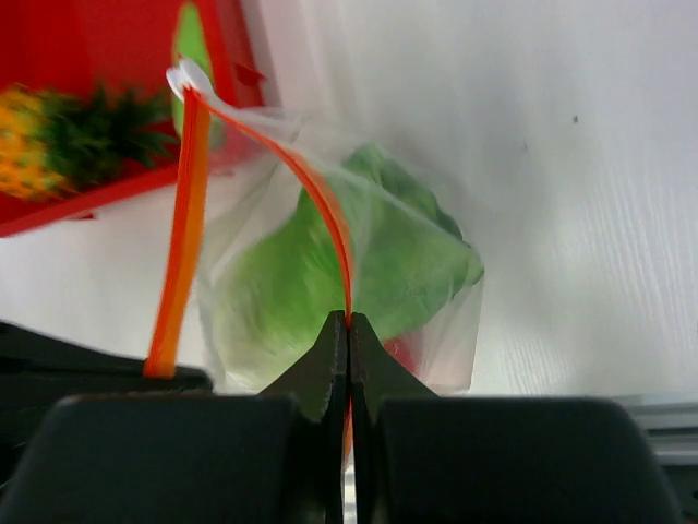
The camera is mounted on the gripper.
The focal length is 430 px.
Along the camera's viewing axis, the spot at pixel [48, 169] is 34.8 cm out.
Taking depth into account, the spot at pixel [48, 169] and the spot at pixel [627, 325] are 46.2 cm apart.
The spot at pixel [47, 370] and the spot at pixel [615, 383] differ in depth, and the closer of them is the spot at pixel [47, 370].
From the look of it, the spot at pixel [666, 84] is 26.7 cm from the camera.
The spot at pixel [664, 174] sits 27.5 cm from the camera.
Looking through the camera, the spot at pixel [627, 325] is about 29.5 cm away.
In this image, the depth of the spot at pixel [498, 296] is roughly 32.1 cm.
The Euclidean distance from the spot at pixel [615, 383] to the spot at pixel [498, 296] measures 10.2 cm.
